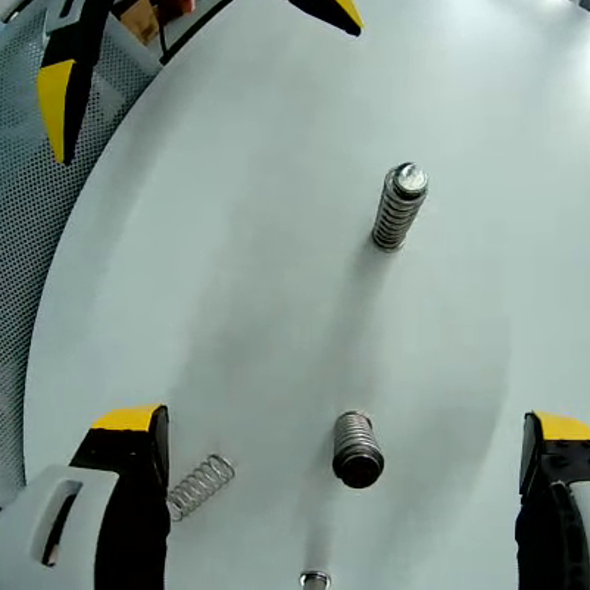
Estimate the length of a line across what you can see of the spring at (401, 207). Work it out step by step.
Physical span ≈ 1.4 cm
Edge pixels: (380, 202), (416, 211)
Span in pixels = √((416 - 380)² + (211 - 202)²) = 37 px
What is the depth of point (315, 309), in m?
0.149
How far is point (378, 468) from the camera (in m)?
0.078
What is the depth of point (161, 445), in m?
0.082
